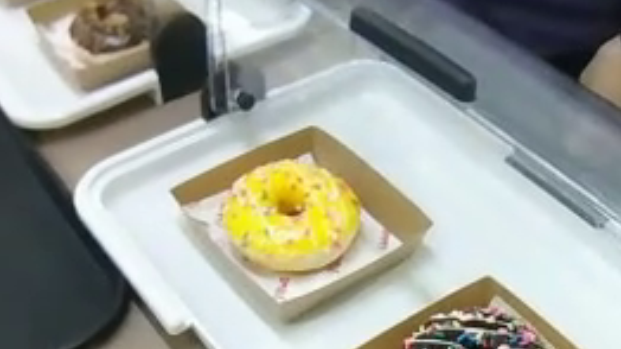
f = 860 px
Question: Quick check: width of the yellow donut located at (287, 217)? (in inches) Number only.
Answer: 3.6

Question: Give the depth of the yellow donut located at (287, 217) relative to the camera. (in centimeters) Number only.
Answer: 60.0

